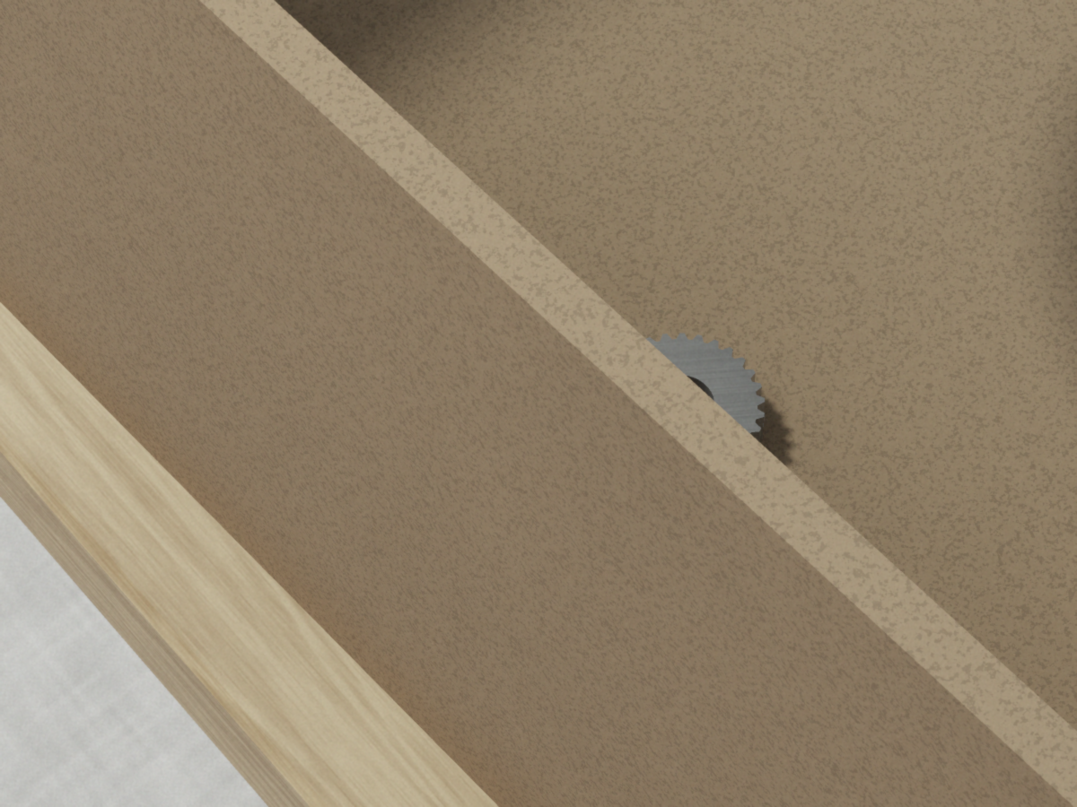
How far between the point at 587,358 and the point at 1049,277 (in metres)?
0.224

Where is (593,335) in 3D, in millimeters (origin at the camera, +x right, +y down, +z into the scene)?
(7, -9, 454)

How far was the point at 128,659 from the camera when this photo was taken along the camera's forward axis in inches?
54.67

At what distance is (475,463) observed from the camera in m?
0.510

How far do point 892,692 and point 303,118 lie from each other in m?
0.113

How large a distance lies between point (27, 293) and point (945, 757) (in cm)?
25.7

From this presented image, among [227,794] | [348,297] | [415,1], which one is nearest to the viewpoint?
[348,297]

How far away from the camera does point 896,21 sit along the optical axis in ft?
2.263

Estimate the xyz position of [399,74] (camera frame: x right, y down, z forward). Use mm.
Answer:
(-27, -63, 685)

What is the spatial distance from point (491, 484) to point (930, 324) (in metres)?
0.165

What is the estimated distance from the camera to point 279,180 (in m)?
0.502

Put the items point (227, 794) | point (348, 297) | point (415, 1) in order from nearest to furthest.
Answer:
1. point (348, 297)
2. point (415, 1)
3. point (227, 794)

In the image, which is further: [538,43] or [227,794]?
[227,794]

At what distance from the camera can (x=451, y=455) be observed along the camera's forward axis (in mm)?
516

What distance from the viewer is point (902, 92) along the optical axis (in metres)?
0.681

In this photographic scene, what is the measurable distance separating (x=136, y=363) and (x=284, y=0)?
4.29 inches

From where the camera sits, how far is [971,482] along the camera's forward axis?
635 millimetres

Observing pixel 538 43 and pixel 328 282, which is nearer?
pixel 328 282

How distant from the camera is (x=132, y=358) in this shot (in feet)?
2.020

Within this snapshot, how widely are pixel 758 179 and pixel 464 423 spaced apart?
18.1cm

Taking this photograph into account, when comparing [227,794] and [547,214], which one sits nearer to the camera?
[547,214]

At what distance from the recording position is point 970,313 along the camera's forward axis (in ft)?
2.146

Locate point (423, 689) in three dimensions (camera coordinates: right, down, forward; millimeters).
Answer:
(-19, 48, 600)
